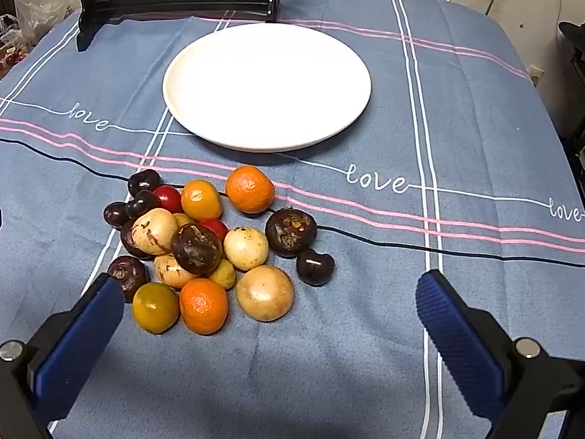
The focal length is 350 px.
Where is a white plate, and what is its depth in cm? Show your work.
Position in the image: (258, 85)
Edge pixels: (162, 87), (370, 87)
Size in the image = 370 - 162 = 208 px
Actual size: about 25.3 cm
Depth = focal length * actual size / size in the image = 350 * 25.3 / 208 = 42.6 cm
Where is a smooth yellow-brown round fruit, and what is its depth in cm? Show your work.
Position in the image: (264, 292)
Edge pixels: (244, 311), (287, 275)
Size in the image = sqrt((287 - 244)^2 + (311 - 275)^2) = 56 px
Actual size: about 4.5 cm
Depth = focal length * actual size / size in the image = 350 * 4.5 / 56 = 28.1 cm
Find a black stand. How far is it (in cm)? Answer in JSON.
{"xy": [102, 8], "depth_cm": 55.2}
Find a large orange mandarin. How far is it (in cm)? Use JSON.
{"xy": [204, 300], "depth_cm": 25.0}
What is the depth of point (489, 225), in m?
0.311
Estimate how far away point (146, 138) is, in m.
0.398
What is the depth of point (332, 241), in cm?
31.5
